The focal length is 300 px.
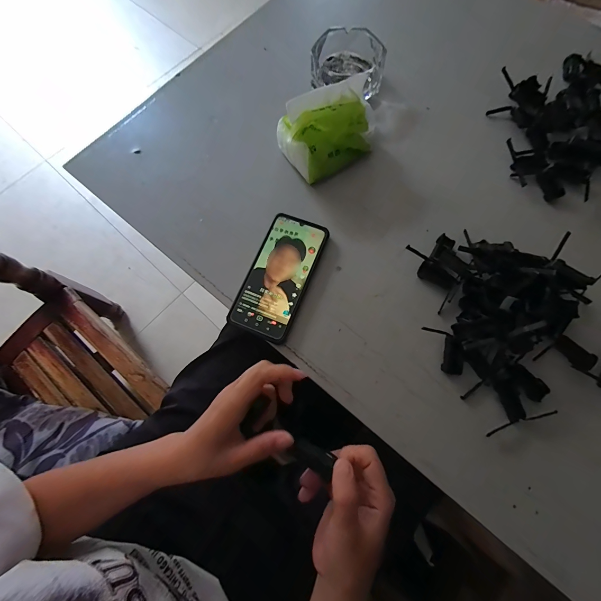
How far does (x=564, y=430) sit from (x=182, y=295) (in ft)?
3.202

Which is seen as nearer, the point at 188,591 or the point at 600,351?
the point at 188,591

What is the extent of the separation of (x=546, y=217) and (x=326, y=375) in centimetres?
36.7

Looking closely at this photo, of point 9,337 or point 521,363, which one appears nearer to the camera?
point 521,363

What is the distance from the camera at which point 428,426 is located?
0.346m

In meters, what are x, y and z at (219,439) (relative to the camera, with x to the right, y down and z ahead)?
(-0.069, 0.119, 0.257)

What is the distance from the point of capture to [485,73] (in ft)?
1.592

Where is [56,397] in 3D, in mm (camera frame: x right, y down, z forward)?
(-511, 202, 630)

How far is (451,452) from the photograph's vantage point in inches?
13.30

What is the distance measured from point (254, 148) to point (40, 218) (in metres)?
1.084

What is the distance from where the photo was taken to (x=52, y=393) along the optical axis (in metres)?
0.633

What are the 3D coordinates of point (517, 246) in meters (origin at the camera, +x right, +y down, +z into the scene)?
(0.284, -0.071, 0.394)

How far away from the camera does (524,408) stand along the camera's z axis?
0.343 meters

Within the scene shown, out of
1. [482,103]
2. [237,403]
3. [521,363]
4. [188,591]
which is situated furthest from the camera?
[482,103]

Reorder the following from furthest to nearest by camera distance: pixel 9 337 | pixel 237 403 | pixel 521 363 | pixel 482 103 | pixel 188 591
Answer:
pixel 9 337, pixel 482 103, pixel 521 363, pixel 188 591, pixel 237 403

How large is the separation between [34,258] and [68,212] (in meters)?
0.202

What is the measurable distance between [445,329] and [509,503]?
19.6cm

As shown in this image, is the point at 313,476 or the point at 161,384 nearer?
the point at 313,476

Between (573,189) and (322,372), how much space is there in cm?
43.6

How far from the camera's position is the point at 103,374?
2.066 feet

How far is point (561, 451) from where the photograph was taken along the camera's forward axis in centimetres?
33.6

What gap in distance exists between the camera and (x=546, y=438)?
13.29 inches

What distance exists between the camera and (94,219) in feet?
3.550
